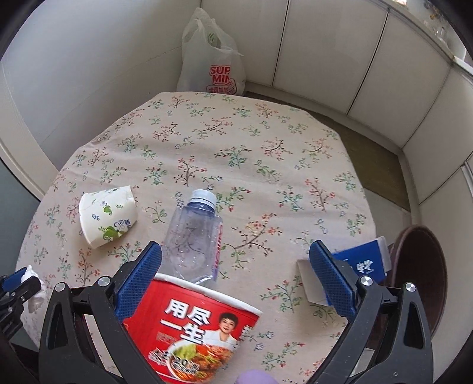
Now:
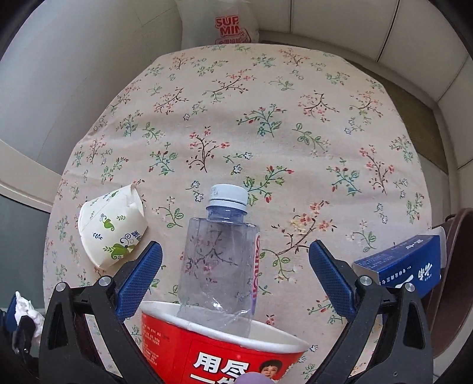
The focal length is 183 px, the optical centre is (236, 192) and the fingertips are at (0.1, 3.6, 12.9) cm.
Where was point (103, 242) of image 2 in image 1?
[99, 223]
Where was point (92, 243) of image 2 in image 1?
[89, 222]
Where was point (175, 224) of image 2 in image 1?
[159, 220]
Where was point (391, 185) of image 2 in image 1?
[331, 206]
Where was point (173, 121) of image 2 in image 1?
[166, 148]
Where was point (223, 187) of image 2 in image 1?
[201, 191]
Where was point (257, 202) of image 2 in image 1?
[222, 210]
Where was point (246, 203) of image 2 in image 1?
[215, 207]
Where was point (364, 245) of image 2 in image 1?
[306, 248]
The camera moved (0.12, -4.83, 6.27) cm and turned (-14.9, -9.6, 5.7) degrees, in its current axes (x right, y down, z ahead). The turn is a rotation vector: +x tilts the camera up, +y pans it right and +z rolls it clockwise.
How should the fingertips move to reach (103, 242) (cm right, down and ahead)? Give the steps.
In image 1: (99, 223)
Lens distortion: large, but it has little effect on this depth
Without the rotation = (99, 223) rotated by (14.9, 9.6, -5.7) degrees = (145, 185)
Disparity in y = 185 - 242 = -57 px
Pixels from centre = 185 - 192 = -7 px
Depth = (focal length * move down - pixels from centre * move ahead) / disparity = (183 * (-4.83) - (-7) * 6.27) / (-57) = (-883.89 - (-43.89)) / (-57) = -840 / (-57) = 14.7 cm
Right of the camera ≈ -13.8 cm
Down from the camera ≈ 5.1 cm
Offset = (right, down, depth) - fingertips = (-13.8, 5.1, 14.7) - (0.1, 3.6, 12.9) = (-13.9, 1.5, 1.8) cm
If I closed now, would that point be between the fingertips? no
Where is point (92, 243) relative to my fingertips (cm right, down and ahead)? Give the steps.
In image 1: (89, 222)
Lens distortion: large, but it has little effect on this depth
Without the rotation = (89, 222) rotated by (14.9, 9.6, -5.7) degrees = (137, 185)
Disparity in y = 185 - 243 = -58 px
Pixels from centre = 185 - 192 = -7 px
Depth = (focal length * move down - pixels from centre * move ahead) / disparity = (183 * (-4.83) - (-7) * 6.27) / (-58) = (-883.89 - (-43.89)) / (-58) = -840 / (-58) = 14.5 cm
Right of the camera ≈ -15.5 cm
Down from the camera ≈ 5.4 cm
Offset = (right, down, depth) - fingertips = (-15.5, 5.4, 14.5) - (0.1, 3.6, 12.9) = (-15.6, 1.8, 1.6) cm
If I closed now, would that point be between the fingertips? no
